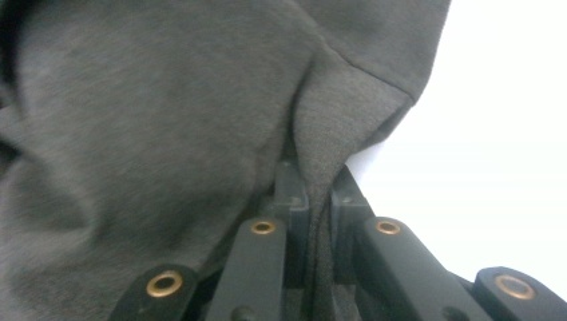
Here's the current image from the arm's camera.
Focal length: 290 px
Operator: The spot at pixel (393, 166) nearer to the lens than the spot at pixel (245, 66)?
(A) Yes
(B) No
Robot: B
Operator: the camera and the seamed hem located at (348, 100) more than 5 cm apart?
(A) No
(B) Yes
Robot: B
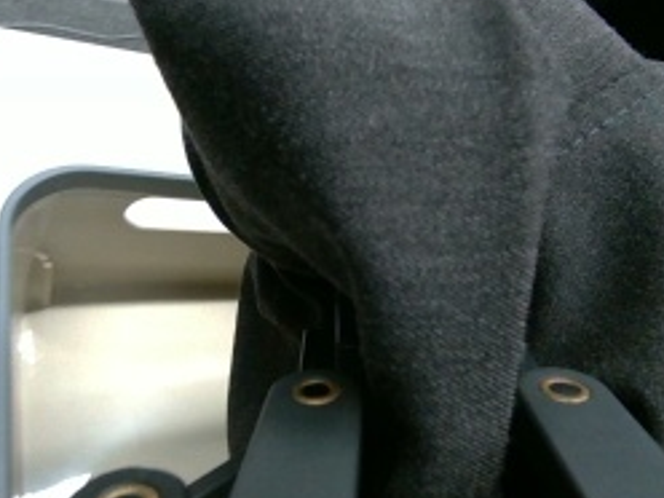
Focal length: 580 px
Operator: The spot at pixel (236, 121) nearer to the lens than the bin located at (97, 378)?
(A) Yes
(B) No
Robot: A
Operator: the camera and the cloth located at (485, 244) more than 14 cm apart?
(A) Yes
(B) No
Robot: B
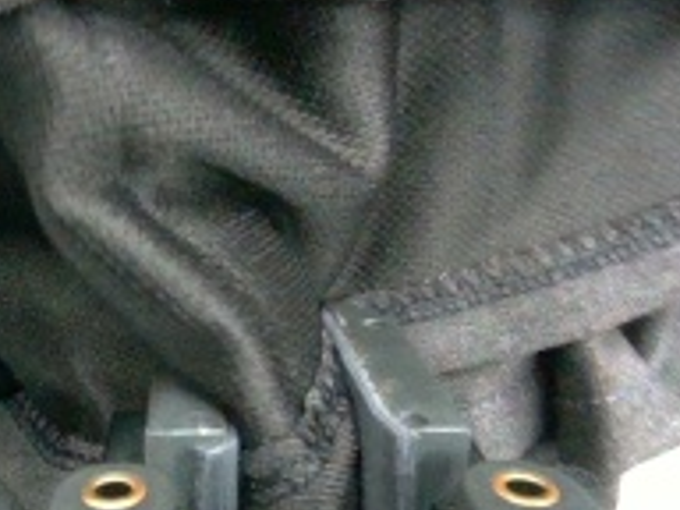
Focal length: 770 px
Operator: the camera and the cloth located at (292, 476) more than 20 cm apart?
(A) No
(B) Yes
Robot: A
